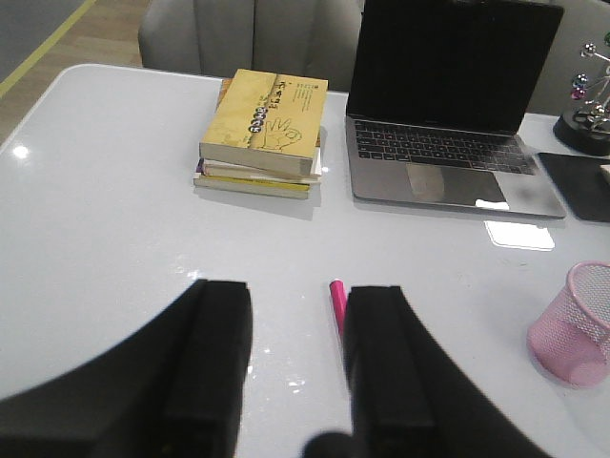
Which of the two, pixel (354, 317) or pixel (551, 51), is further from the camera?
pixel (551, 51)

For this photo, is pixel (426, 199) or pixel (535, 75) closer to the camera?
Looks like pixel (426, 199).

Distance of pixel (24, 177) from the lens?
It's 589 millimetres away.

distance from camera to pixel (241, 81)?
Its depth is about 713 millimetres.

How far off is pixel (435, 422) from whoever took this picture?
Roughly 72 millimetres.

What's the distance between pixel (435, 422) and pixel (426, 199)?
~594 millimetres

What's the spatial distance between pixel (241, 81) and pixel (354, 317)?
About 657 millimetres.

